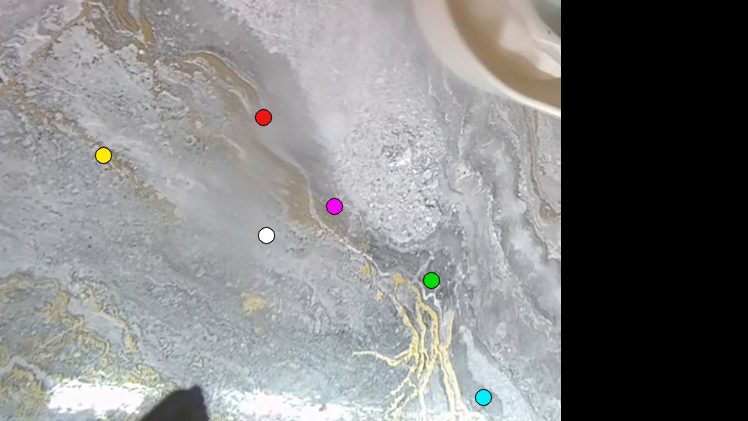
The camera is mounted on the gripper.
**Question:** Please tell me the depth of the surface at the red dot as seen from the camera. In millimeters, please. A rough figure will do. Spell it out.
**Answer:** Two hundred fifty millimetres.

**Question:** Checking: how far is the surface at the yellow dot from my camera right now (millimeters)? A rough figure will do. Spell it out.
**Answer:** Two hundred fifty-three millimetres.

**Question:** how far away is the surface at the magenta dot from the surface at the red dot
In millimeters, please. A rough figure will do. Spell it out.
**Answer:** Forty-six millimetres.

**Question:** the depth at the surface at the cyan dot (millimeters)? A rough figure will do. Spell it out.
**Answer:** Two hundred seventy-eight millimetres.

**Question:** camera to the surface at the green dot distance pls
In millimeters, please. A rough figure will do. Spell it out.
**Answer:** Two hundred sixty-six millimetres.

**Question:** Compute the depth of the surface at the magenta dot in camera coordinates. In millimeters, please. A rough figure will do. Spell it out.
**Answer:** Two hundred fifty-eight millimetres.

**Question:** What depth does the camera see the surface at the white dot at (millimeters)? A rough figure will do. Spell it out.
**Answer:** Two hundred sixty millimetres.

